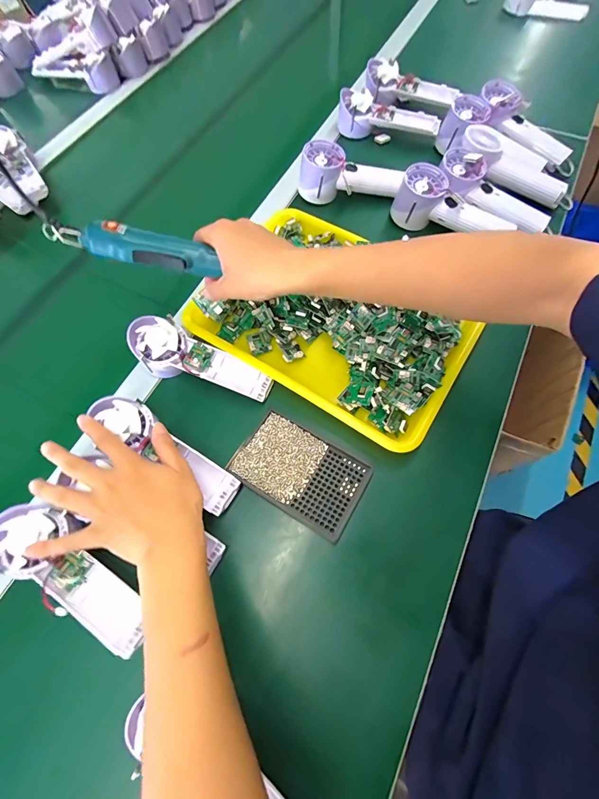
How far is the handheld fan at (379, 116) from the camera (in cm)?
61.0
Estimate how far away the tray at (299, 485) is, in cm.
37.8
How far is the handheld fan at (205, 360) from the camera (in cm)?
43.4
